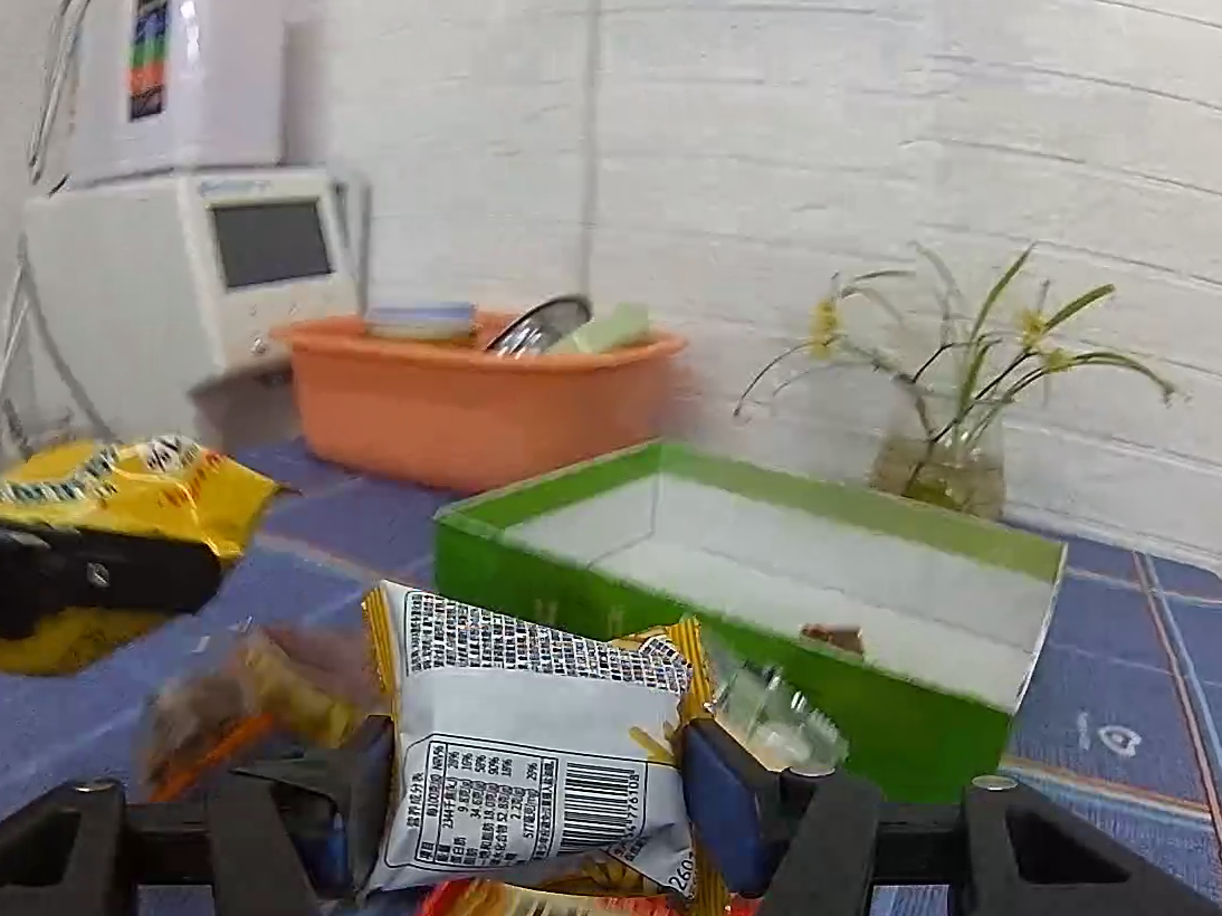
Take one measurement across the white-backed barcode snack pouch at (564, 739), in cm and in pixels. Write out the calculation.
True span ≈ 4.5 cm
Edges: (397, 736), (673, 742)
Span in pixels = sqrt((673 - 397)^2 + (742 - 736)^2) = 276 px
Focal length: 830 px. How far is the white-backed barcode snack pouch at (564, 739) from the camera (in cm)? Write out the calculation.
Distance = focal length * true span / span in pixels = 830 * 4.5 / 276 = 13.5 cm
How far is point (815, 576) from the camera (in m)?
0.503
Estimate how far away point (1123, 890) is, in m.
0.056
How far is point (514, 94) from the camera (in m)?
0.783
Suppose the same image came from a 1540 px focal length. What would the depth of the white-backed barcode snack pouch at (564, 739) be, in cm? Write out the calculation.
Distance = focal length * true span / span in pixels = 1540 * 4.5 / 276 = 25.1 cm
